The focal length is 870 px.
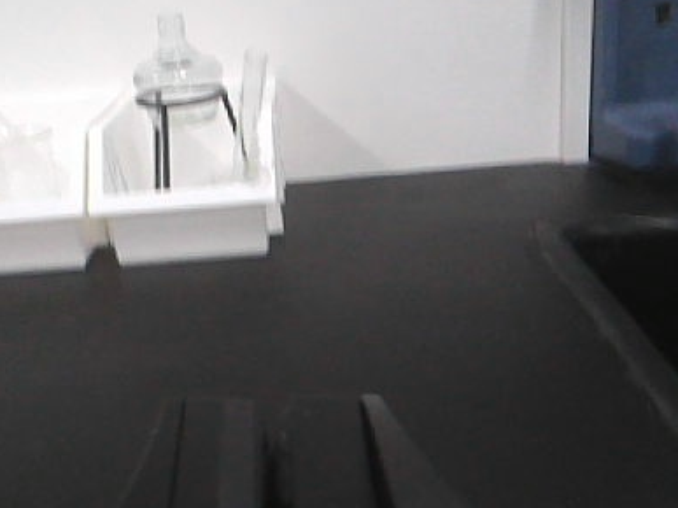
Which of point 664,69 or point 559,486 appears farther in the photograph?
point 664,69

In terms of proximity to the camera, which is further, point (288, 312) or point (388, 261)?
point (388, 261)

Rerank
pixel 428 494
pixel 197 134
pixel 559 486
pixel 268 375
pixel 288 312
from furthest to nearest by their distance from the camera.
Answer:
pixel 197 134 → pixel 288 312 → pixel 268 375 → pixel 559 486 → pixel 428 494

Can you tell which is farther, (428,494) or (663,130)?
(663,130)

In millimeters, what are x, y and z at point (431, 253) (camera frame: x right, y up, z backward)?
(74, 1, -708)

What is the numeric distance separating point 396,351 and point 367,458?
18.18 inches

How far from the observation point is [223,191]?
690 millimetres

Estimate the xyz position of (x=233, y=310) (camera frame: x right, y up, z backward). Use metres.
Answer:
(-0.077, -0.042, -0.629)

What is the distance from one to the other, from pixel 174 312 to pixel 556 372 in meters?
0.270

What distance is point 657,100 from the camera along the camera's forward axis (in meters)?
0.881

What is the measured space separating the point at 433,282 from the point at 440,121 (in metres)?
0.305

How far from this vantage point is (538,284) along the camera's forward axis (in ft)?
2.110

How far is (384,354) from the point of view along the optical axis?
1.824ft

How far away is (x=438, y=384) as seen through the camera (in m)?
0.519

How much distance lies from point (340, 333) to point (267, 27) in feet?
1.328

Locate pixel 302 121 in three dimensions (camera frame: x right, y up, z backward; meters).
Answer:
(-0.039, 0.139, -0.905)

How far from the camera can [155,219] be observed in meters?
0.704

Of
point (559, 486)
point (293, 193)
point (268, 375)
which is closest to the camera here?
point (559, 486)

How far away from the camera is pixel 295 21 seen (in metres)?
0.866

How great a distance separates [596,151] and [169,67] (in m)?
0.441

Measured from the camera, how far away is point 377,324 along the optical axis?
0.596 meters

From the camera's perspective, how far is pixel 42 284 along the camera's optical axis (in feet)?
2.289

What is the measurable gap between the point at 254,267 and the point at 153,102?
164 millimetres
